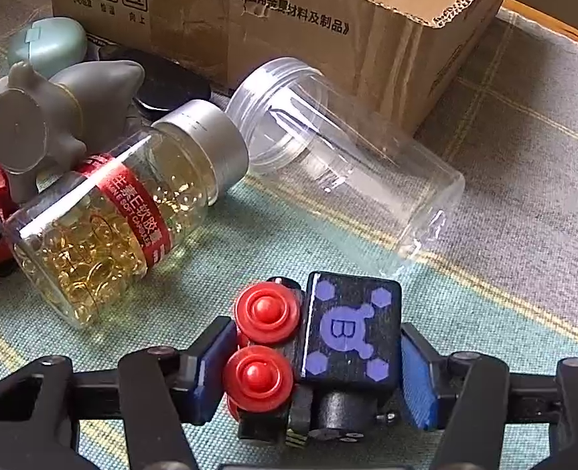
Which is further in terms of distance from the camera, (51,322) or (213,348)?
(51,322)

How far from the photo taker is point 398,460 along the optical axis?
147mm

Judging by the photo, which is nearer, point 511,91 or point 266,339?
point 266,339

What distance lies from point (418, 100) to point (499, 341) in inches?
4.35

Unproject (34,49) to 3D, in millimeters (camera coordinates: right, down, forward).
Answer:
(-148, -105, 247)

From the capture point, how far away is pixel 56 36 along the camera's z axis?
255mm

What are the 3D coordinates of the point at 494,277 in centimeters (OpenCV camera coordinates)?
(8.9, 1.9, 20.5)

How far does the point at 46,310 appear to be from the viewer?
0.174 metres

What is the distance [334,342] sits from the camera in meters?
0.127

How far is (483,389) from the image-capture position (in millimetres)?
80

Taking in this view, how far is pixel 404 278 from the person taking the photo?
0.648ft

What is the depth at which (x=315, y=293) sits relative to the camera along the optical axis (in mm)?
134

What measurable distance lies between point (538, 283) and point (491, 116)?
12.2cm

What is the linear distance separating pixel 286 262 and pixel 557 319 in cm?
12.0

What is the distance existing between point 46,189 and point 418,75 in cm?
15.3

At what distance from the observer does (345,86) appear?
218 millimetres

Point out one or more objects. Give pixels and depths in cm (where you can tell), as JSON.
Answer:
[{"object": "clear jar", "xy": [351, 164]}, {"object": "capsule bottle", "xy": [125, 217], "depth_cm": 15.7}, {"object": "cardboard box", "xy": [232, 10], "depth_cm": 22.1}, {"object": "black toy block", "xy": [348, 331], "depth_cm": 12.9}]

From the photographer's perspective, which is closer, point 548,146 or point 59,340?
point 59,340
